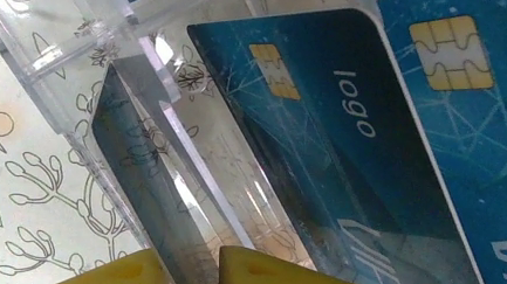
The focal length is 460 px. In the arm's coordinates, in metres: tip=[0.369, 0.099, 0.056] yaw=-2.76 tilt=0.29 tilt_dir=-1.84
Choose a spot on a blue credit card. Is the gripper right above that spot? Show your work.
Blue credit card: pixel (475, 42)
Where the gripper would land: (195, 269)
Error right in the image ≈ 0.031 m
Error up in the image ≈ 0.049 m
Image right, in the arm's axes = (cos(yaw), sin(yaw)) = (cos(-2.76), sin(-2.76)) = (-0.928, -0.372)
Image up, in the arm's axes = (-sin(yaw), cos(yaw)) = (0.372, -0.928)
Move = error right × image right + error up × image up = 0.031 × (-0.928, -0.372) + 0.049 × (0.372, -0.928) = (-0.011, -0.057) m
New position = tip + move = (0.369, 0.099) + (-0.011, -0.057) = (0.358, 0.042) m
Distance to move = √((-0.011)² + (-0.057)²) = 0.058 m
Lined up (within 0.02 m)? 0.058 ≥ 0.02, so no
